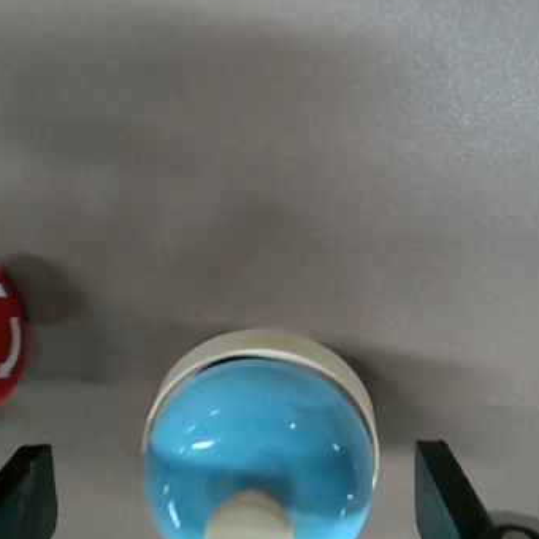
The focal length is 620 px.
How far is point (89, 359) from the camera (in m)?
0.174
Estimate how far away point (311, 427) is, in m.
0.142
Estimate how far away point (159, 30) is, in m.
0.152
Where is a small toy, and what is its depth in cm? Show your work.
Location: (262, 451)
Edge pixels: (145, 459), (378, 459)
Size in pixels = 378 - 145 = 233 px
Physical size ≈ 5.7 cm
Depth = focal length · physical size / size in pixels = 620 · 5.7 / 233 = 15.2 cm
